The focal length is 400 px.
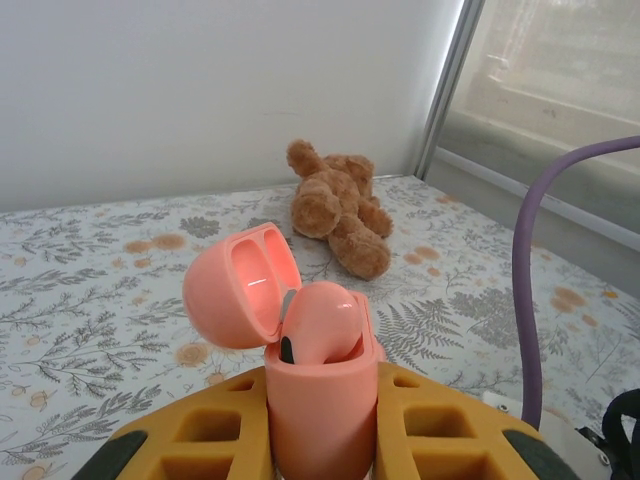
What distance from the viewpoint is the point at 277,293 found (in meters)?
0.09

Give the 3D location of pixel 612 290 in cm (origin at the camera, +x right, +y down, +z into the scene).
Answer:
(48.3, 8.2, 63.5)

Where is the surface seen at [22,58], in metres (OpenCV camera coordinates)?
(-0.374, -0.232, 0.497)

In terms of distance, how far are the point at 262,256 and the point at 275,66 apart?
67.8 centimetres

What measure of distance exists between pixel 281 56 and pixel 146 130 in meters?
0.26

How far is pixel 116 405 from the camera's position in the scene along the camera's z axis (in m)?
0.31

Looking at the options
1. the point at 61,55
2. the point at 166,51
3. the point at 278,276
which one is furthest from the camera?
the point at 166,51

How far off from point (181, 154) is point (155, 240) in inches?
8.35

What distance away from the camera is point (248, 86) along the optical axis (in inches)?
26.83

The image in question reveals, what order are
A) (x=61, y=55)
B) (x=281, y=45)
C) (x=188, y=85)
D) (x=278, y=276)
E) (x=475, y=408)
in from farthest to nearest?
(x=281, y=45) → (x=188, y=85) → (x=61, y=55) → (x=278, y=276) → (x=475, y=408)

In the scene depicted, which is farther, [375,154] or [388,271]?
[375,154]

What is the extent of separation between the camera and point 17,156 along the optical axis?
21.43 inches

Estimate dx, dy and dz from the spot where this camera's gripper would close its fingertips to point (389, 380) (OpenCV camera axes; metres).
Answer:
(0.013, -0.006, -0.012)

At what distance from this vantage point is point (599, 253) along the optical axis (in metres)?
0.76

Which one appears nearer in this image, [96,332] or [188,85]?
[96,332]

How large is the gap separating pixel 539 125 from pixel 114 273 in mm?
830

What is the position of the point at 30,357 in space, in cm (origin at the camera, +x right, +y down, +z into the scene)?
(-24.6, 10.1, 33.6)

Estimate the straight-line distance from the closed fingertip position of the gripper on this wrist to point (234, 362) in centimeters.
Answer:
30.1

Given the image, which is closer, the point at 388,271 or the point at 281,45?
the point at 388,271

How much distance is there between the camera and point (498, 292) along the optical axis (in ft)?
1.86

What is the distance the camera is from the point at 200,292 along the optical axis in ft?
0.23

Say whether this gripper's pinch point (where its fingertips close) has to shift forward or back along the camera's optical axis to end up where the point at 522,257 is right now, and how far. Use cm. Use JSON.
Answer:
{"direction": "forward", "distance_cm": 7.5}

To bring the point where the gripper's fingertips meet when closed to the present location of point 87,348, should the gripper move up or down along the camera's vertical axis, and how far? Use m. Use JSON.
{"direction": "down", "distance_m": 0.064}

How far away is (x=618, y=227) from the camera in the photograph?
725mm

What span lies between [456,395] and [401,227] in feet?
2.08

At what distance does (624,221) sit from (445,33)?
0.53 m

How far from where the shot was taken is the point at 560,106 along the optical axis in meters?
0.77
